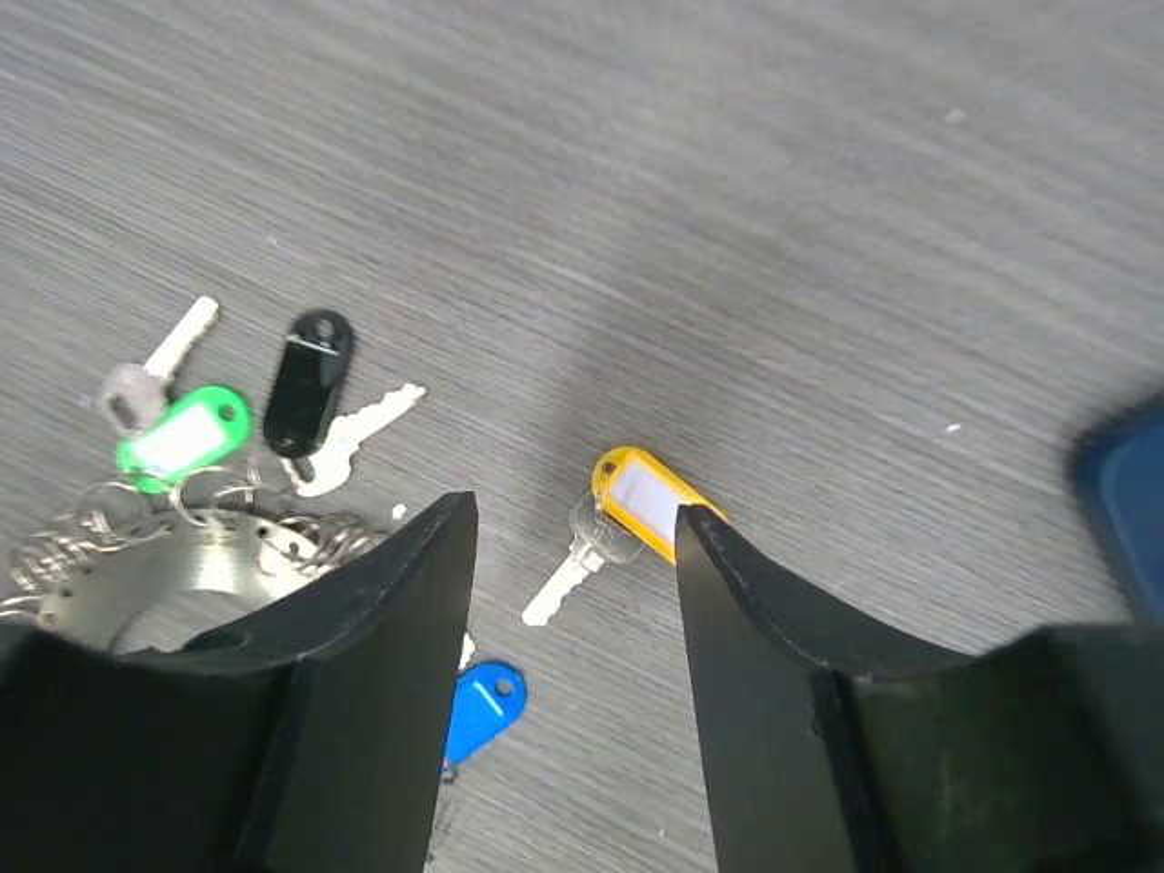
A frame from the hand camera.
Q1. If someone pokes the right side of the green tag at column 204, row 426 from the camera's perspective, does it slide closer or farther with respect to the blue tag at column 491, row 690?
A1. farther

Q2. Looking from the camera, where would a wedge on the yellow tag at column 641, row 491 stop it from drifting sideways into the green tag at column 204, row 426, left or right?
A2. left

